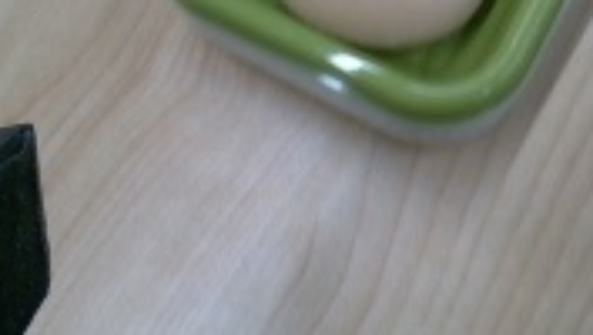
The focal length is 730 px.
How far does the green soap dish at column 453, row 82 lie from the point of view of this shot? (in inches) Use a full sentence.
The range from the camera to the green soap dish at column 453, row 82 is 6.0 inches.
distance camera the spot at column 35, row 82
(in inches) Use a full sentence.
From the viewpoint of this photo, the spot at column 35, row 82 is 8.3 inches away.
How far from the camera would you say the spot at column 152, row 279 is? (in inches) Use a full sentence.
Seen from the camera, the spot at column 152, row 279 lies at a depth of 7.7 inches.
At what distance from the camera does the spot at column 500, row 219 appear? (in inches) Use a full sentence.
The camera is separated from the spot at column 500, row 219 by 7.2 inches.
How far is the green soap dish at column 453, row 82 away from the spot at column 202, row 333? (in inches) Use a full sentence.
The Euclidean distance from the green soap dish at column 453, row 82 to the spot at column 202, row 333 measures 3.6 inches.
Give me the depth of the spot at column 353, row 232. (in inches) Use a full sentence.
The spot at column 353, row 232 has a depth from the camera of 7.4 inches.
